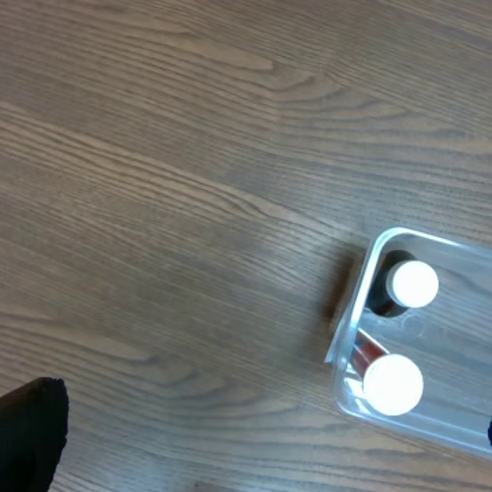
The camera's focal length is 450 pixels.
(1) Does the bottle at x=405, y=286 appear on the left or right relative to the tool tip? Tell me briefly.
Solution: From what I can see, right.
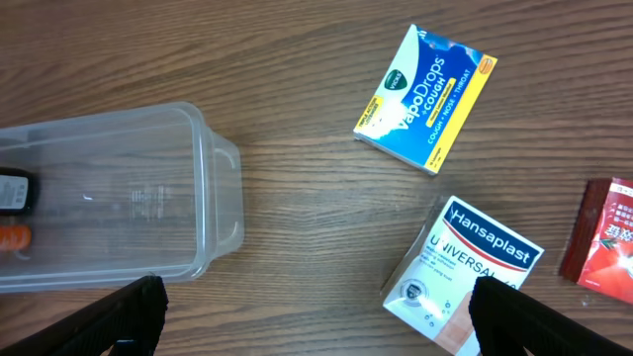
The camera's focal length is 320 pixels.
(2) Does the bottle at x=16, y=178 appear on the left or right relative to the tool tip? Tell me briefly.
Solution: From what I can see, left.
